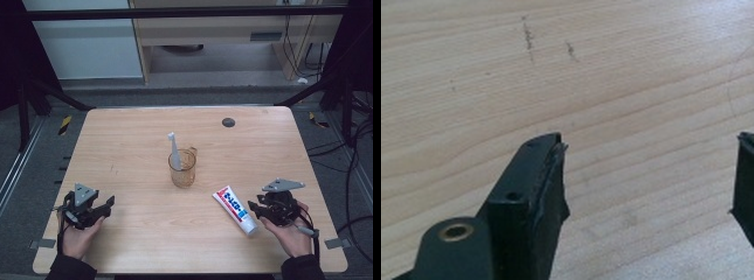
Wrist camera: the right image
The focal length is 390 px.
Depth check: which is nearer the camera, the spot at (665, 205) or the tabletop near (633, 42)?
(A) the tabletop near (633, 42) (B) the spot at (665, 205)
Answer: B
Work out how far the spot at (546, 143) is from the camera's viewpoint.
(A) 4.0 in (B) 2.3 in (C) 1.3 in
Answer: A
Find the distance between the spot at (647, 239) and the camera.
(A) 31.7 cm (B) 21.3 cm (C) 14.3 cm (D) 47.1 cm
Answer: C
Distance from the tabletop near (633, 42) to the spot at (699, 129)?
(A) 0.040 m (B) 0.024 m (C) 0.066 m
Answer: C
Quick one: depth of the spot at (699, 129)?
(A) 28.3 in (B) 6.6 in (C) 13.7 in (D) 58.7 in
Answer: B
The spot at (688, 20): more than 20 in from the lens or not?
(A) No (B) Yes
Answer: A
